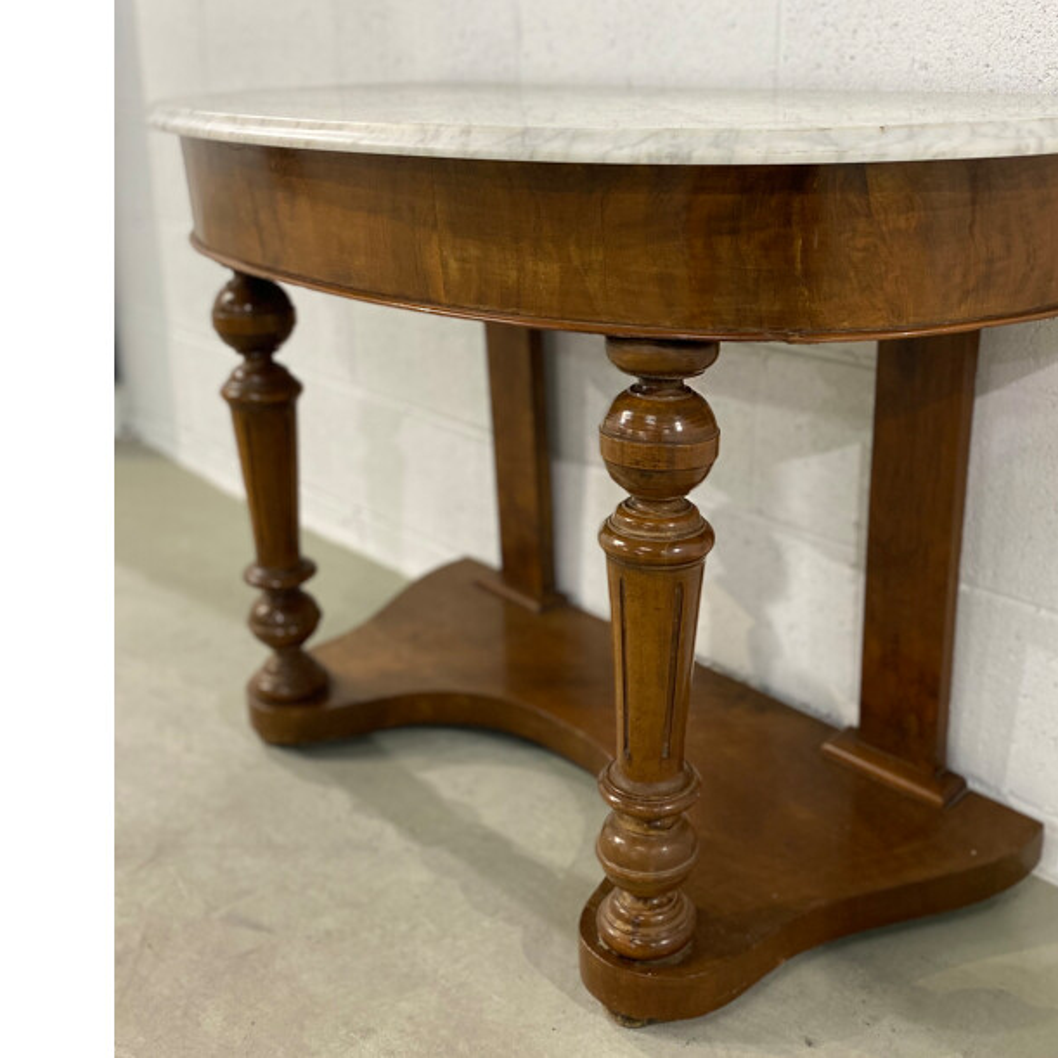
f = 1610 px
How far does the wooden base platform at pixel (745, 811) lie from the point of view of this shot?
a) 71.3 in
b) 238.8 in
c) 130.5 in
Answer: a
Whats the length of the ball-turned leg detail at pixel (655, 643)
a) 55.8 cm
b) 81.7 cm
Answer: a
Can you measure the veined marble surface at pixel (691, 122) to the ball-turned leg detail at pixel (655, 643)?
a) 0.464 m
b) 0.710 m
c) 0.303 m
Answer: a
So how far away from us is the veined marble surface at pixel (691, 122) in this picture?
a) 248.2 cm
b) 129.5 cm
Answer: b
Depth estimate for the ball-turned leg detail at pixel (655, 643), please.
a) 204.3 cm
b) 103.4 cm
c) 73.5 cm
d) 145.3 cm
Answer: d
